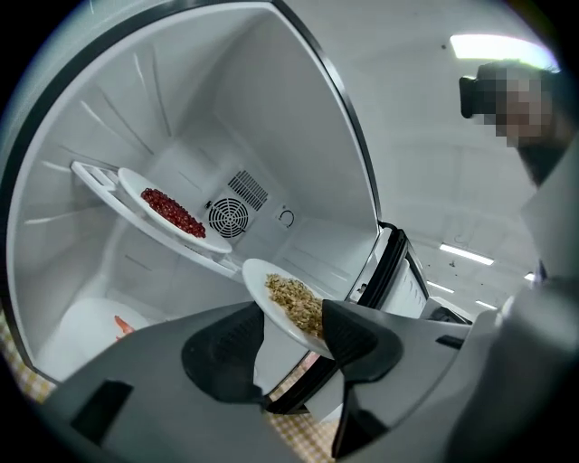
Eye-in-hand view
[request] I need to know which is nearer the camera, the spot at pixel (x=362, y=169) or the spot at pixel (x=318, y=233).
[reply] The spot at pixel (x=362, y=169).
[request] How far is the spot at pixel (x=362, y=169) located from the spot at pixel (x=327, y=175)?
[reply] 5.9 cm.
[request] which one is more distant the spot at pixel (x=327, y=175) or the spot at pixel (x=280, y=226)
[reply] The spot at pixel (x=280, y=226).
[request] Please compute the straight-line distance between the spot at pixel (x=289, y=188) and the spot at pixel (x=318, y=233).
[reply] 13.1 cm.
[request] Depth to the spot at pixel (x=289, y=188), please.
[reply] 31.1 cm.
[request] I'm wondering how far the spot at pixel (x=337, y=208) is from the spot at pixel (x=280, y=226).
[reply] 15.6 cm.
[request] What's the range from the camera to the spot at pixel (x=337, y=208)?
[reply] 26.1 cm.
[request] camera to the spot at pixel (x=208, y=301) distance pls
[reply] 27.5 cm.
